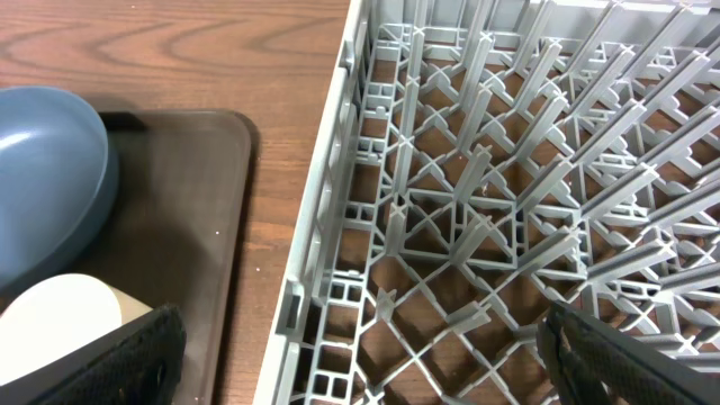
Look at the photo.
Q1. Give me the range from the camera to the spot at (x=660, y=248).
A1. 214 millimeters

Q2. What depth does the camera see the spot at (x=554, y=318) at?
A2. 92 millimeters

Q3. How far is the spot at (x=210, y=167) away from the spot at (x=214, y=161)?
A3. 7 millimeters

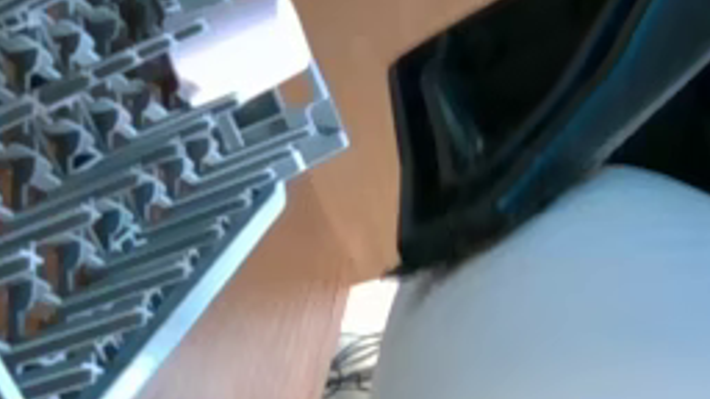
Q4. Give me the range from the camera to the spot at (x=395, y=15).
A4. 872 millimeters

Q5. What depth does the camera see the spot at (x=159, y=195) at?
A5. 590 millimeters

Q6. How far is the spot at (x=353, y=114) away from the spot at (x=395, y=15)?
A6. 107 millimeters

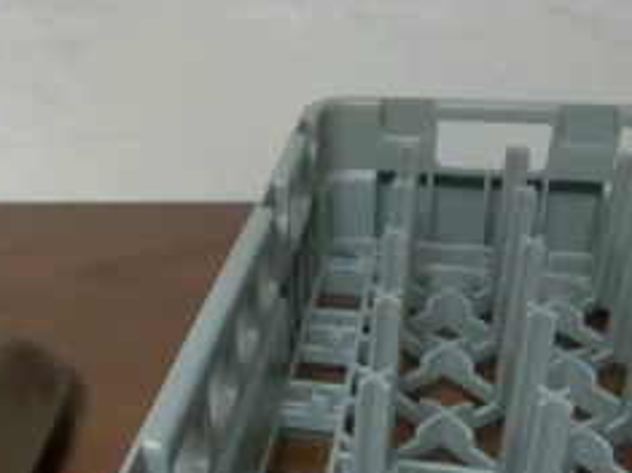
Q7. Give me the range from the camera to the spot at (x=33, y=361).
A7. 421 millimeters

Q8. What depth does the camera see the spot at (x=133, y=47) at?
A8. 578 millimeters

Q9. How far is the spot at (x=445, y=122) away from the spot at (x=439, y=151)?
A9. 35 millimeters

